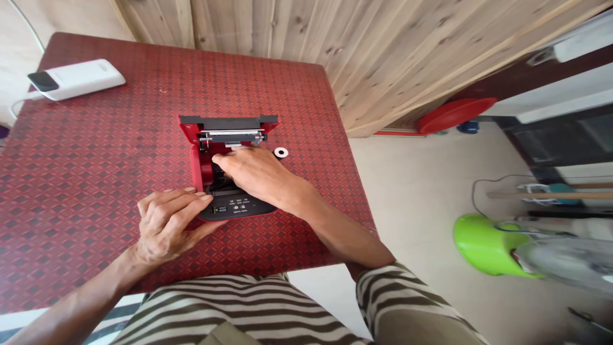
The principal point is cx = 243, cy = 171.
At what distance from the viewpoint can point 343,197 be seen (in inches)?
14.26

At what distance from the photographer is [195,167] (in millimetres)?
232

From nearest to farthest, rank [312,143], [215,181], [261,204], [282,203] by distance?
[282,203], [261,204], [215,181], [312,143]

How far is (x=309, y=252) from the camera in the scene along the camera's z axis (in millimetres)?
310

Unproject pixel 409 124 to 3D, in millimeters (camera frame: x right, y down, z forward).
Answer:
(1654, -617, 1529)

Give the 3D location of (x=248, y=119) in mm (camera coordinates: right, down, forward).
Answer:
(6, -84, 189)

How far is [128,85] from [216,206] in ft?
1.357

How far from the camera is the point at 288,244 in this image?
306 millimetres

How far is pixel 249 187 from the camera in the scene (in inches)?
7.33

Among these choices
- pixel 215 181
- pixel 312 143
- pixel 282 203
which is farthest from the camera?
pixel 312 143

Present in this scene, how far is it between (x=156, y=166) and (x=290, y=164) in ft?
0.955

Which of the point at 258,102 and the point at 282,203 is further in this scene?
the point at 258,102

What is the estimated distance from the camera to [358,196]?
1.215ft

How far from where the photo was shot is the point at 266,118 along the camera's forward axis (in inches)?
7.63

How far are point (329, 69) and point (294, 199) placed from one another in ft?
2.709

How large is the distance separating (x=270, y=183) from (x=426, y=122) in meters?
2.278

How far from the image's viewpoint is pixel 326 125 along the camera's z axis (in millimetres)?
417

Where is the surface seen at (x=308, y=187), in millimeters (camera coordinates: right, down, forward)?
(76, 25, 180)

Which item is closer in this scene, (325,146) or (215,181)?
(215,181)

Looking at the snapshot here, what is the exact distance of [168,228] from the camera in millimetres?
171

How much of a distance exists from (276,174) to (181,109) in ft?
1.030

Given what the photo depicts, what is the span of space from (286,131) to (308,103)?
0.147 metres

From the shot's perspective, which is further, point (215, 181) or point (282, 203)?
point (215, 181)
